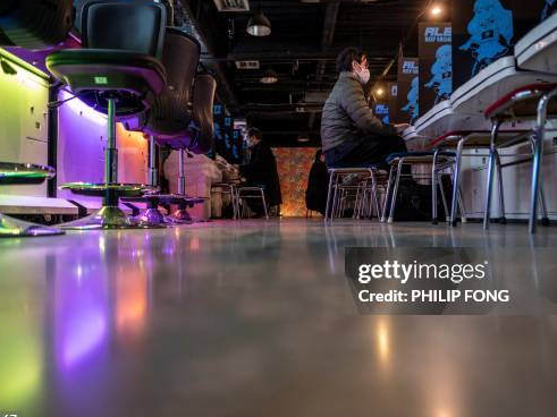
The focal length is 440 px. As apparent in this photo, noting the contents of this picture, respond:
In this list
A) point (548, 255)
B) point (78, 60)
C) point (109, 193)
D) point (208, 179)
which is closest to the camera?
point (548, 255)

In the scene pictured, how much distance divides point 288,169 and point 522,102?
1593 cm

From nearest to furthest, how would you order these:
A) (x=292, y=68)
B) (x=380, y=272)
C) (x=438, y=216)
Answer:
(x=380, y=272), (x=438, y=216), (x=292, y=68)

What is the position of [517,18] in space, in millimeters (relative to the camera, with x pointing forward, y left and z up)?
(3381, -1847, 1466)

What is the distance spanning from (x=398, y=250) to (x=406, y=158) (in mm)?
2595

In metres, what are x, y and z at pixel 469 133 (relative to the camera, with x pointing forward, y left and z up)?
(2.76, -1.20, 0.47)

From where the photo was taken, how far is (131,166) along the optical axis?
4.63 meters

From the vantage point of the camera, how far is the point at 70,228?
219 cm

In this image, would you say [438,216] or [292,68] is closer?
[438,216]

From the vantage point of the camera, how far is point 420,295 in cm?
44

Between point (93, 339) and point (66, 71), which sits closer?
point (93, 339)

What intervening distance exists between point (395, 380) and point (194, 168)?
634 cm

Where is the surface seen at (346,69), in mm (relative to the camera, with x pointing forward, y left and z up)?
(3914, -605, 1236)

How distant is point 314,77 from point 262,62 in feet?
5.23

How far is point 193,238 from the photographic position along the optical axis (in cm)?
157

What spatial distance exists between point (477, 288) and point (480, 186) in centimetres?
415

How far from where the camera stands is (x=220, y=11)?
7339 mm

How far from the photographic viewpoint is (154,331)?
31cm

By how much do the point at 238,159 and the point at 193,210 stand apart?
618 centimetres

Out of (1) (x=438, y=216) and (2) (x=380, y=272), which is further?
(1) (x=438, y=216)

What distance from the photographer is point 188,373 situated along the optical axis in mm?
228

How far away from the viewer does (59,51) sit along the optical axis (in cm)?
192

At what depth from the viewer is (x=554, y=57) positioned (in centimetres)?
237
